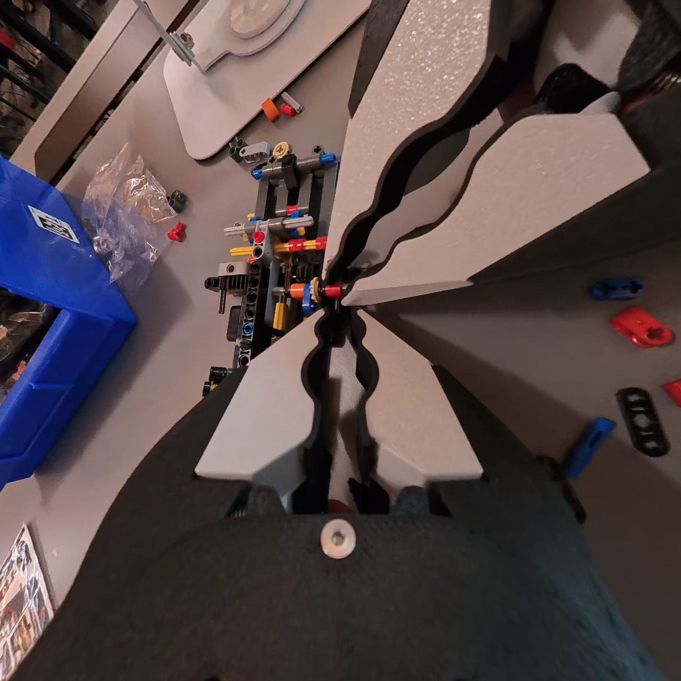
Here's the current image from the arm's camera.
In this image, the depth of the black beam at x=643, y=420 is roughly 3.9 inches.
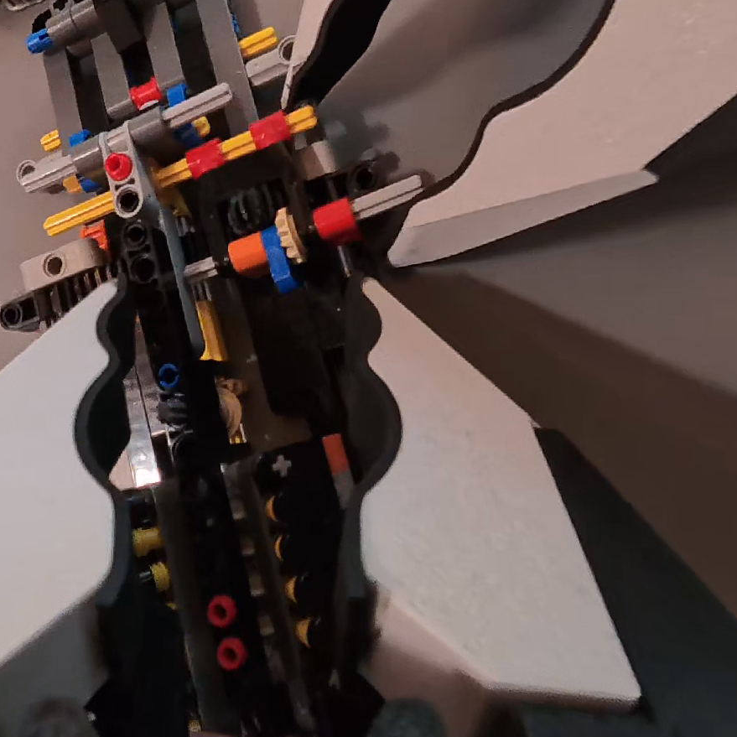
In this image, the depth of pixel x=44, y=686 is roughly 2.5 inches.
